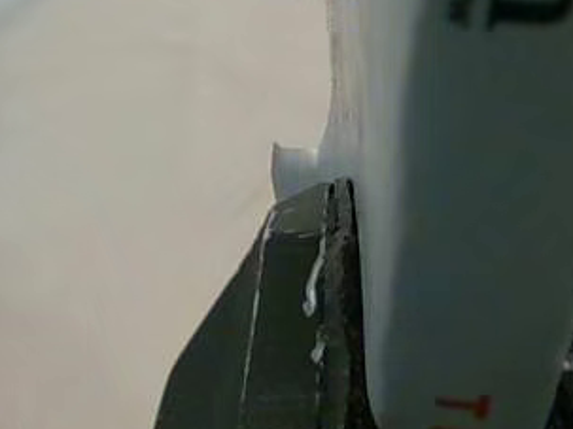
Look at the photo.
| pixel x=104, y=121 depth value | 79.9cm |
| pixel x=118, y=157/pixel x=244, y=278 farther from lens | pixel x=118, y=157 |
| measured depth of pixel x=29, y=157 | 79.7cm |
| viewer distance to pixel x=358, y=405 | 6.3cm |
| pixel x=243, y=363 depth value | 6.7cm |
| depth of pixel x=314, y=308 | 7.0cm |
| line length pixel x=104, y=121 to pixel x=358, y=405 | 76.8cm |
